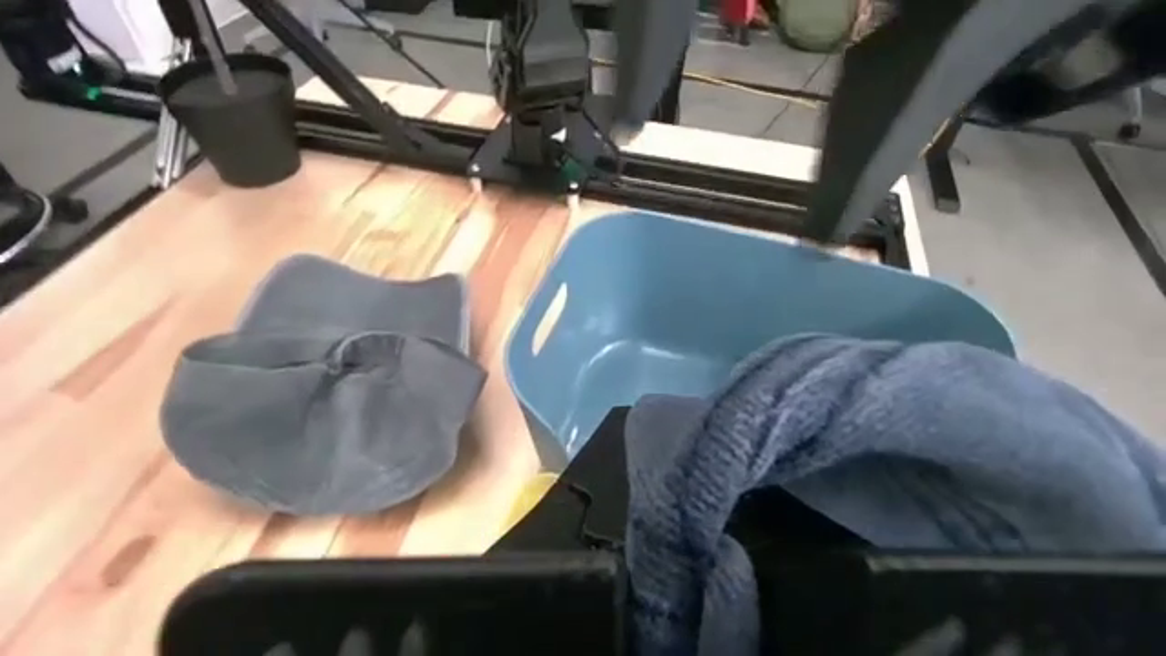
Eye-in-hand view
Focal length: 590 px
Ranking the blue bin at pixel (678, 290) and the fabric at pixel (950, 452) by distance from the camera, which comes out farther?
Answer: the blue bin
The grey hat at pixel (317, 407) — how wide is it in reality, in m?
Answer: 0.173 meters
